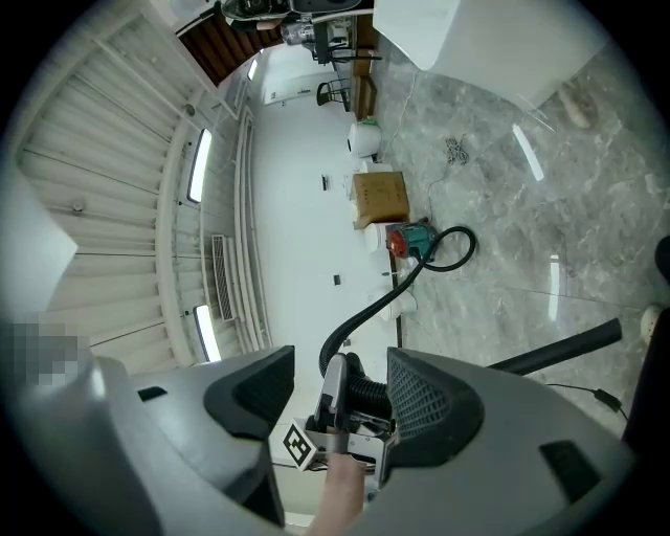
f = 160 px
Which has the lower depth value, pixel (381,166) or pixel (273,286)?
pixel (381,166)

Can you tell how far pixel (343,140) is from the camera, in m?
2.62

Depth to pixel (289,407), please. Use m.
2.28

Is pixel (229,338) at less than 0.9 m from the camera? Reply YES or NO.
NO

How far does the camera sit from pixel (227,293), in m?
2.02

